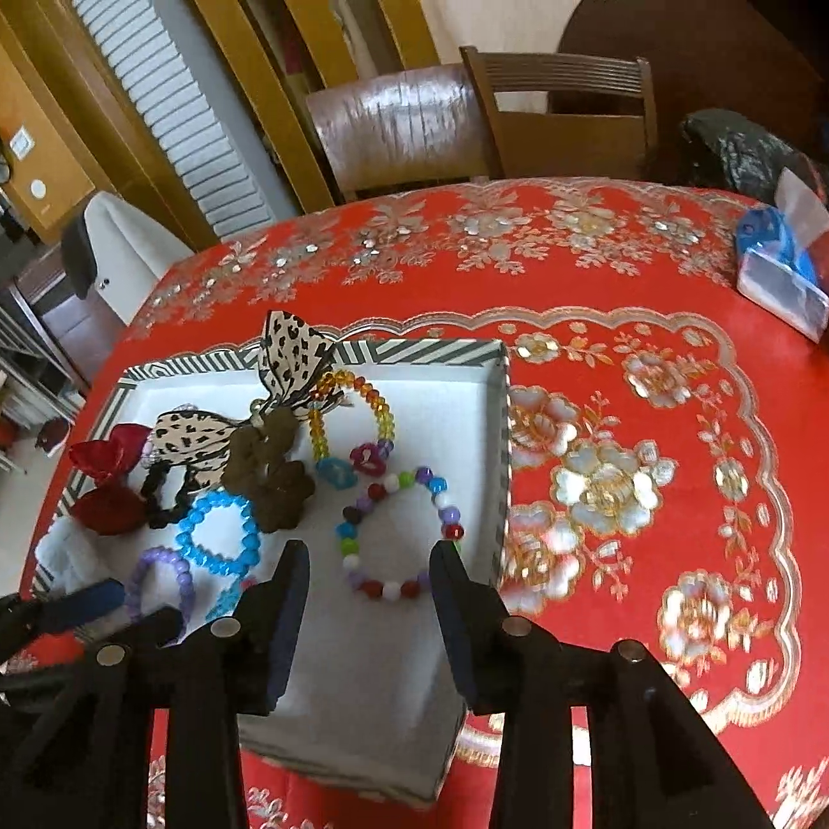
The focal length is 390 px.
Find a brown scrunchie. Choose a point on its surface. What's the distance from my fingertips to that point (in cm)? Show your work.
Where the fingertips would meet: at (366, 561), depth ≈ 12.9 cm
Brown scrunchie: at (257, 470), depth ≈ 22.0 cm
Ahead = object depth − fingertip depth = 22.0 − 12.9 = 9.1 cm
Right of the fingertips ≈ -6.1 cm
Down from the fingertips ≈ -2.6 cm
Distance = √(ahead² + right² + down²) = √(9.1² + (-6.1)² + (-2.6)²) = 11.3 cm
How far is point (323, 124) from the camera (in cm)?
61.7
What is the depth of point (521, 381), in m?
0.226
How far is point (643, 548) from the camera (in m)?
0.156
